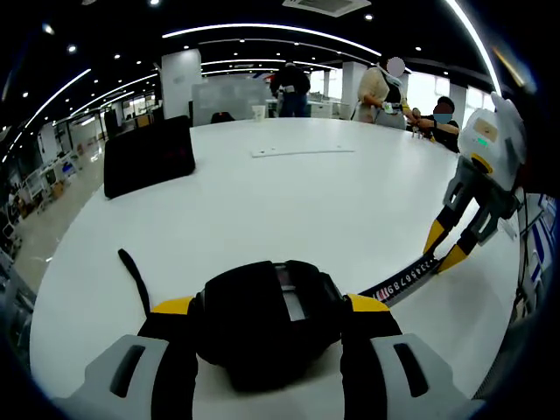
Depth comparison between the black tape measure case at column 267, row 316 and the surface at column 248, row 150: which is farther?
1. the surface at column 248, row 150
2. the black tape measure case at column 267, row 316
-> 1
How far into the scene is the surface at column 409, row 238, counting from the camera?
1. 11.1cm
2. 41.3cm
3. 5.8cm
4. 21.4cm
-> 4
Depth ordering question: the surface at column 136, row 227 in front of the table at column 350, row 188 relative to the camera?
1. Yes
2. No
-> 1
